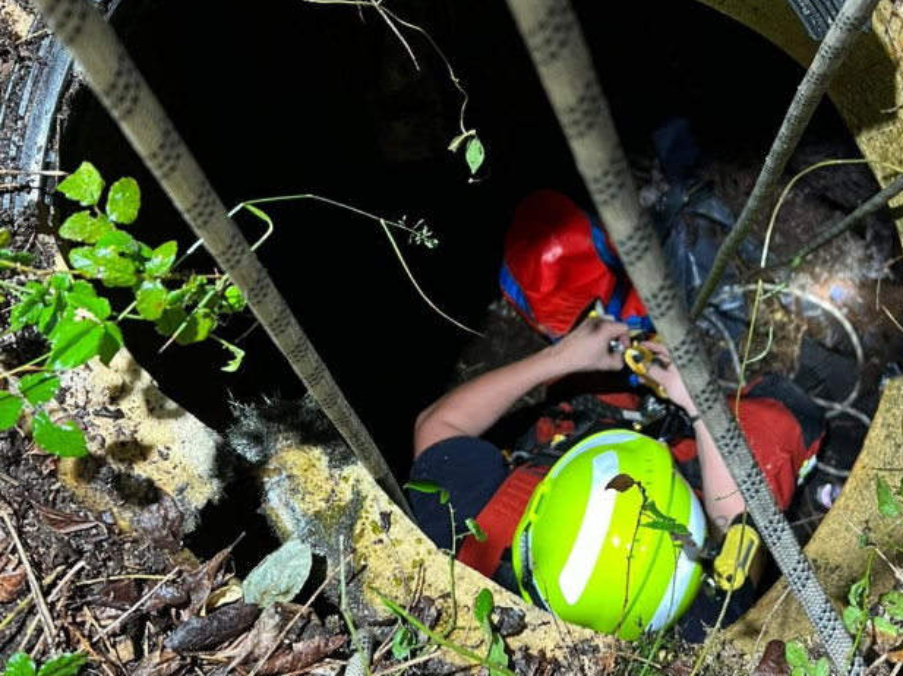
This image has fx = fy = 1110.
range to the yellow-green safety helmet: 1.43 metres
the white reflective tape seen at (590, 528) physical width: 0.03 metres
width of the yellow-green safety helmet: 0.24 metres
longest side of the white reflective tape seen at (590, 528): 0.20 metres
